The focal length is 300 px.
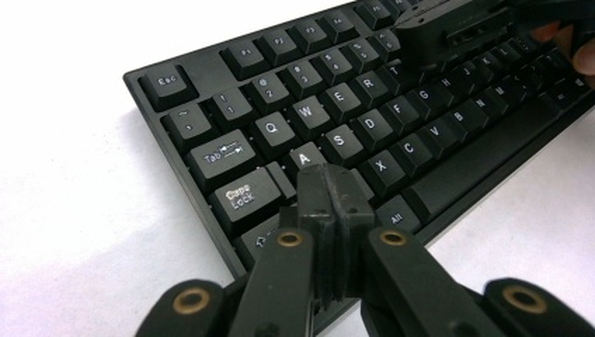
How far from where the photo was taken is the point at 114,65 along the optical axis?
149 mm

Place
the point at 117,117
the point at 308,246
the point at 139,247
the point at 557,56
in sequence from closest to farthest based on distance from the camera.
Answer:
the point at 308,246
the point at 139,247
the point at 117,117
the point at 557,56

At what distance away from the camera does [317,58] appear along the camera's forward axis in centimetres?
14.8

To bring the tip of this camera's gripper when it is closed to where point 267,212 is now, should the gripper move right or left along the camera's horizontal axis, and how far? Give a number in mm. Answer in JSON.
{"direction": "left", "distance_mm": 22}

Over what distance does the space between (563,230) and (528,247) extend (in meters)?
0.027

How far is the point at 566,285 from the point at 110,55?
0.249 m

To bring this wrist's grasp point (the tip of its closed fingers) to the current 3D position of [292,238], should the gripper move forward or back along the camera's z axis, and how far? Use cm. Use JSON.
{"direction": "back", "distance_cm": 4.3}

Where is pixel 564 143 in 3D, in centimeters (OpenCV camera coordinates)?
(16.7, -1.5, 18.8)

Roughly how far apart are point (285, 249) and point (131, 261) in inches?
3.05

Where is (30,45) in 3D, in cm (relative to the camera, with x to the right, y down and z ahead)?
(-12.7, -5.9, 14.5)

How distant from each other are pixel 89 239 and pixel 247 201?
6.1 cm

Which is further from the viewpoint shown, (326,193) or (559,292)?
(559,292)

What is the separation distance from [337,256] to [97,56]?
15.2 cm

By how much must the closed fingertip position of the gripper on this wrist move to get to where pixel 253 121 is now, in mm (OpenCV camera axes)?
(-29, -27, 18)

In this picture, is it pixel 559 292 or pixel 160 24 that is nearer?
pixel 559 292

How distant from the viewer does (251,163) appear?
0.395 ft

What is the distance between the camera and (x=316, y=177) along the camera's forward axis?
0.311ft

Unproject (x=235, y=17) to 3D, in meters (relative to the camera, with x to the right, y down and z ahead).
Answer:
(-0.036, -0.089, 0.179)

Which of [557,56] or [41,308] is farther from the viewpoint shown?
[557,56]

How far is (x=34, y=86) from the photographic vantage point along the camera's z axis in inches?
5.34

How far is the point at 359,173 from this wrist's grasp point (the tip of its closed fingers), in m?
0.026

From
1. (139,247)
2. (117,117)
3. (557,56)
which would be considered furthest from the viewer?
(557,56)

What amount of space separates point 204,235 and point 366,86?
0.329 ft

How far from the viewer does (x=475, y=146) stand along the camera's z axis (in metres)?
0.148

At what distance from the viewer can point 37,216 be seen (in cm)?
11.3

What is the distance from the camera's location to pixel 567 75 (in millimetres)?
191

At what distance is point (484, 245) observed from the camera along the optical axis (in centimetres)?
14.6
